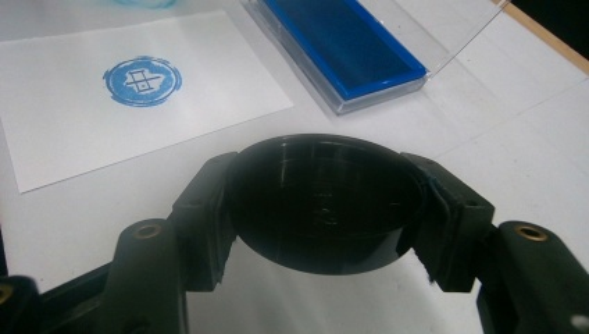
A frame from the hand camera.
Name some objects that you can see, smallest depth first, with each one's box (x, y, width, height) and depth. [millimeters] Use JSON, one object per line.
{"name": "white paper sheet", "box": [0, 11, 292, 181], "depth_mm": 158}
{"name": "blue ink pad", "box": [258, 0, 168, 102], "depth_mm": 224}

